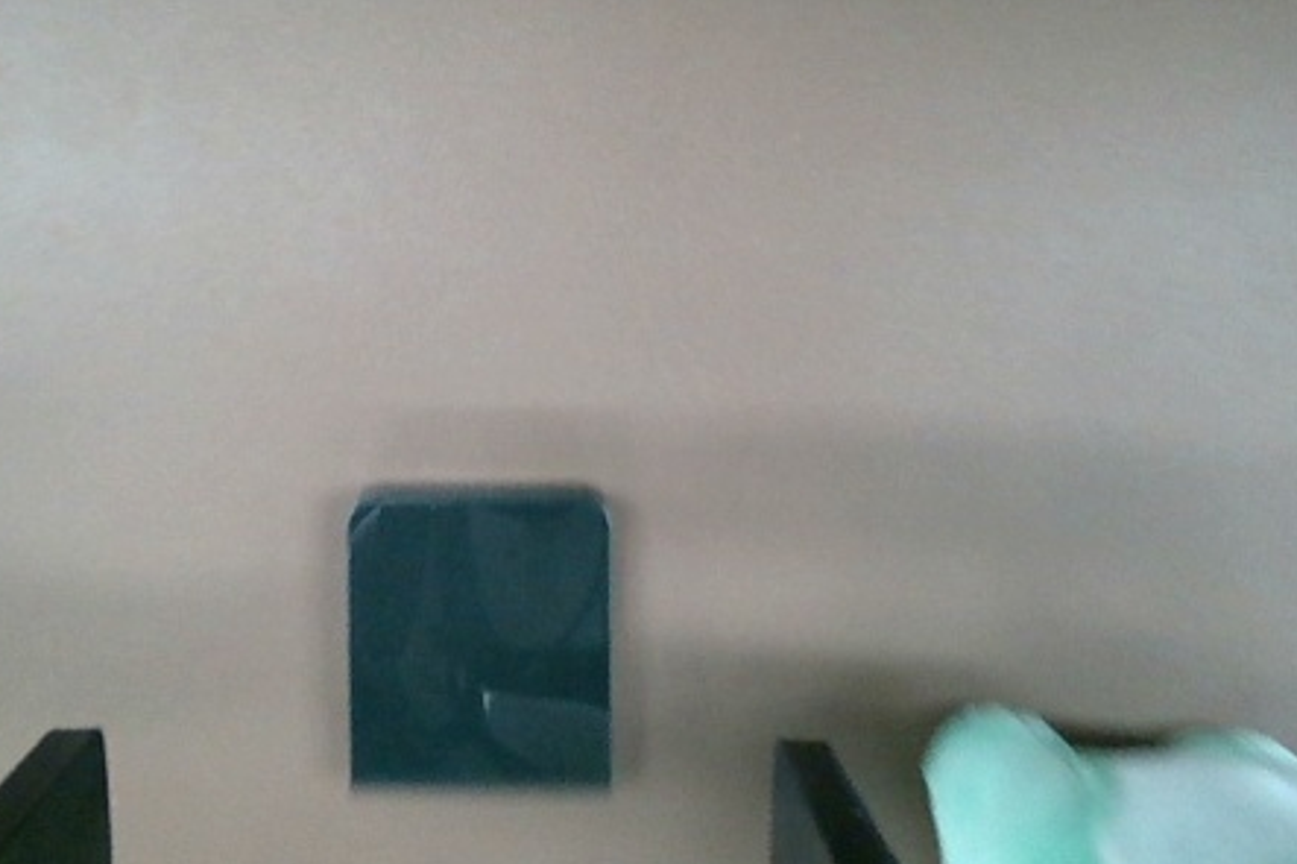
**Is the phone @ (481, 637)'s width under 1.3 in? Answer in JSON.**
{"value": false}

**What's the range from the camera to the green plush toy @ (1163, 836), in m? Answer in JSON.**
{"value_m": 0.246}

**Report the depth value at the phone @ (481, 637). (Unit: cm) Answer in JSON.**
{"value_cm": 32.3}

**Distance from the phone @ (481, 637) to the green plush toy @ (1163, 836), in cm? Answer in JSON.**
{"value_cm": 17.2}

